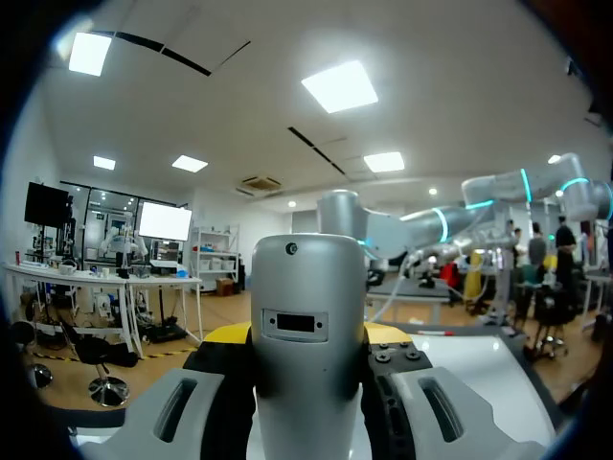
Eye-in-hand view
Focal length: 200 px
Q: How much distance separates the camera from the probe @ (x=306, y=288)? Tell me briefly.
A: It's 0.07 m away.
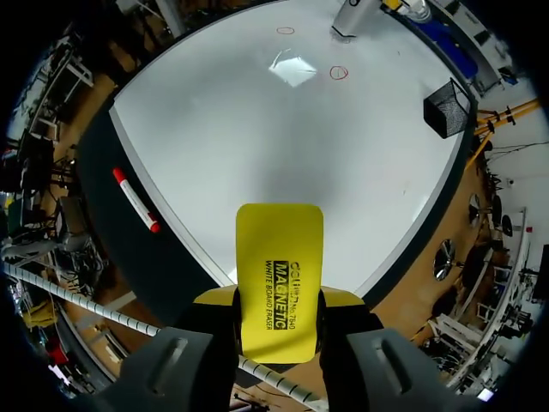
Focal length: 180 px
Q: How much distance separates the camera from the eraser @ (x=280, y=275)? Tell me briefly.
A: It's 0.09 m away.
